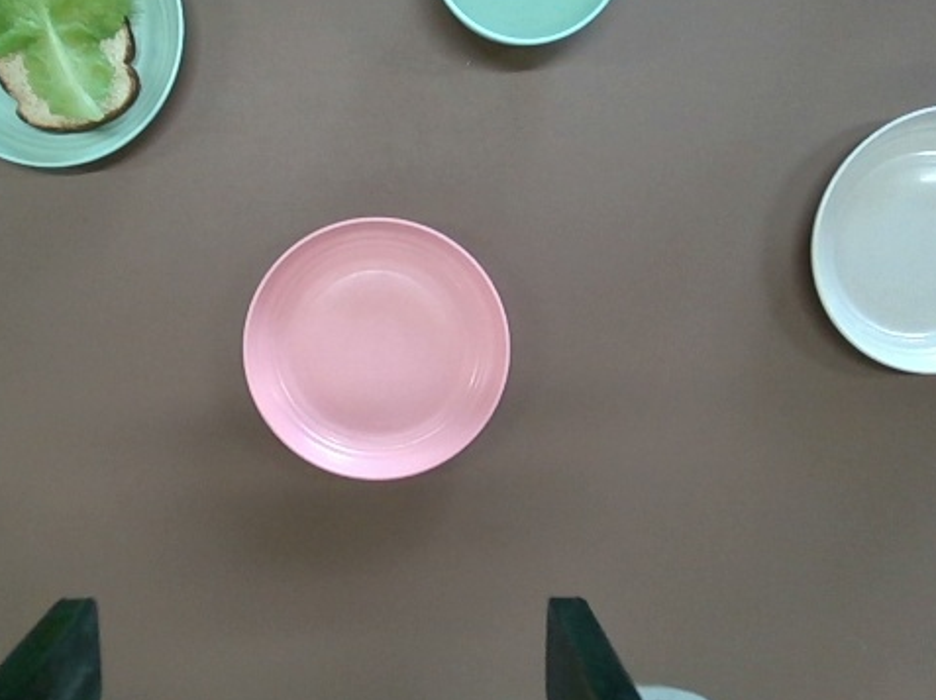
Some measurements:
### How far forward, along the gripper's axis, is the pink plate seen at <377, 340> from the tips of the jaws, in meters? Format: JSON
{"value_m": 0.424}

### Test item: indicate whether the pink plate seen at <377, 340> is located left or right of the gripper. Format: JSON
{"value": "right"}

